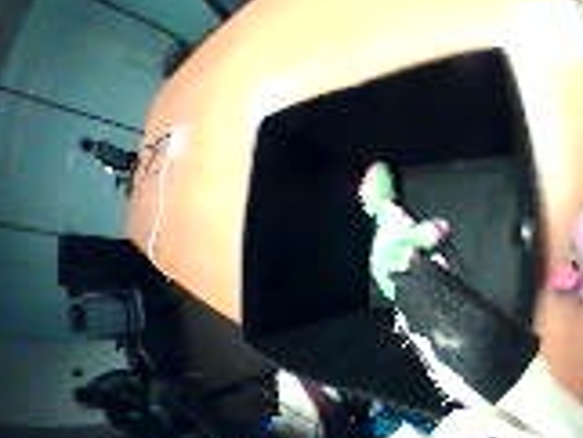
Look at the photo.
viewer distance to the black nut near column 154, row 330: Black nut not visible.
